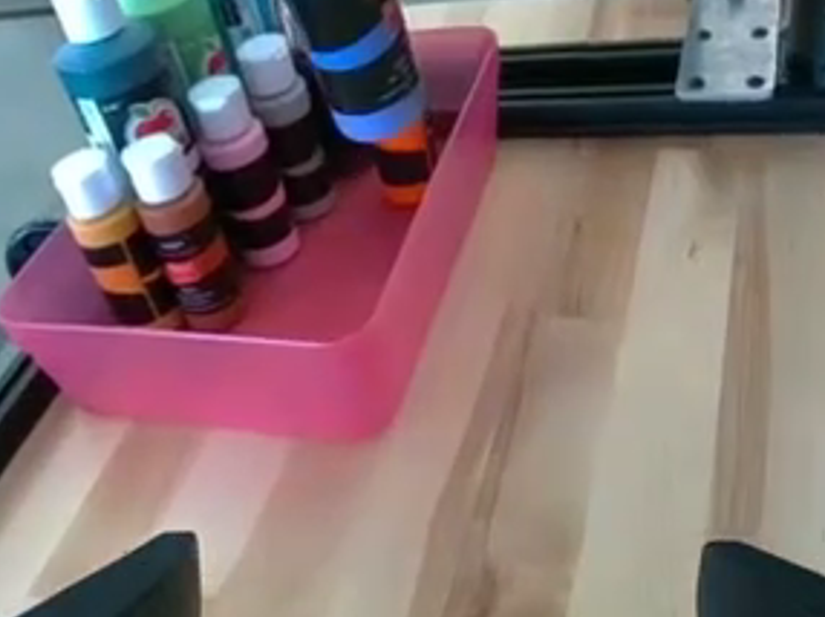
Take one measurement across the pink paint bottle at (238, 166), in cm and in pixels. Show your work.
Actual size ≈ 9.9 cm
Edge pixels: (207, 78), (274, 263)
Apparent size = √((274 − 207)² + (263 − 78)²) = 197 px
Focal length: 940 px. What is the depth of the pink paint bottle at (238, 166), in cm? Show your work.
Distance = focal length × actual size / apparent size = 940 × 9.9 / 197 = 47.2 cm
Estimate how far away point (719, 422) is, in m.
0.38
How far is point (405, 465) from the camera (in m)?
0.40
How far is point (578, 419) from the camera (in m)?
0.39
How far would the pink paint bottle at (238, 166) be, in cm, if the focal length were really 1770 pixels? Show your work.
Distance = focal length × actual size / apparent size = 1770 × 9.9 / 197 = 88.9 cm
